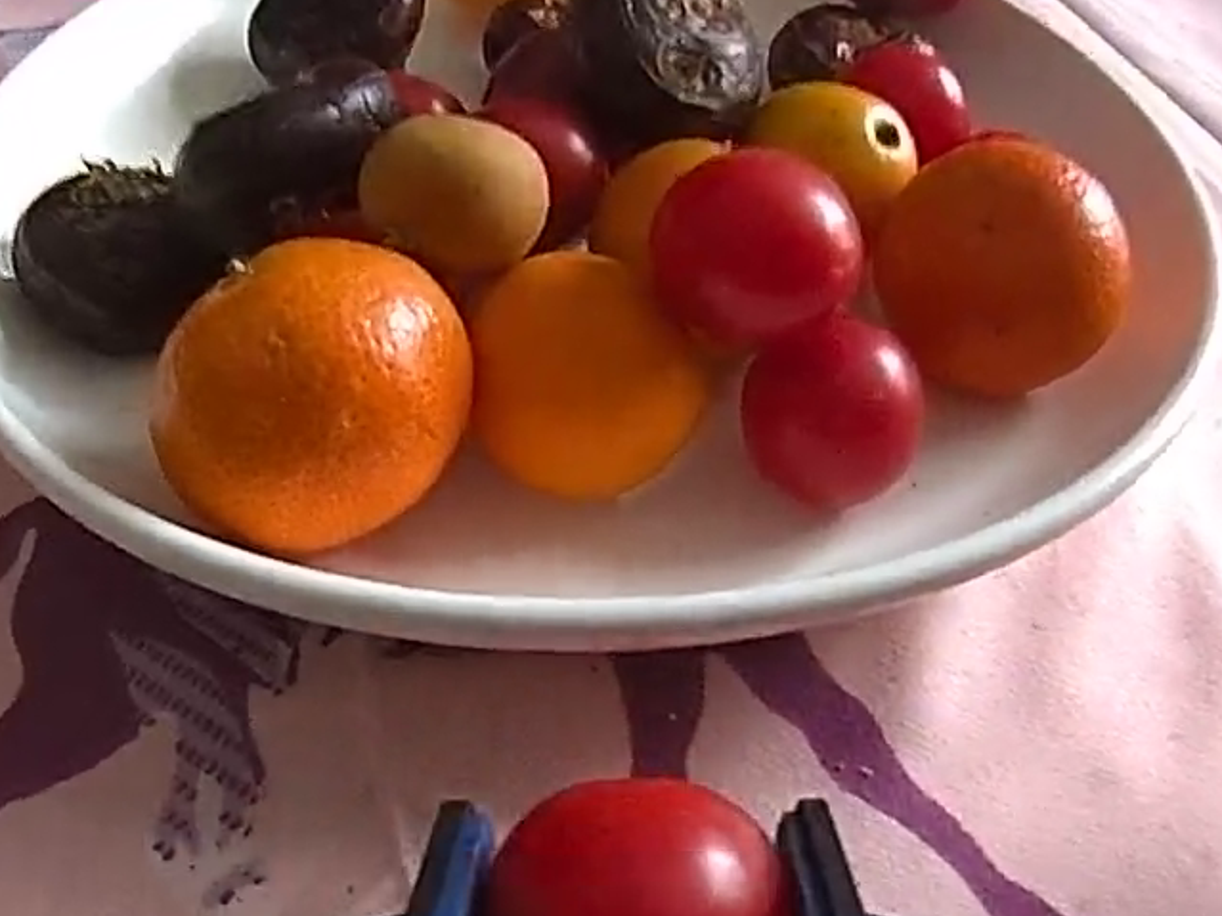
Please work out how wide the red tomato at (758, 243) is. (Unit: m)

Approximately 0.030 meters.

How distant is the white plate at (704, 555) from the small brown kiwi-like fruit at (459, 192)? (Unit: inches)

About 2.6 inches apart.

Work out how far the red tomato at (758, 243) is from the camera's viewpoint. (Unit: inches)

That's 6.2 inches.

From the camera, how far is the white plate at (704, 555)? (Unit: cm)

The camera is 17.7 centimeters from the white plate at (704, 555).

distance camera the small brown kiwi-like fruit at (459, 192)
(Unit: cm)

Roughly 16.9 centimeters.

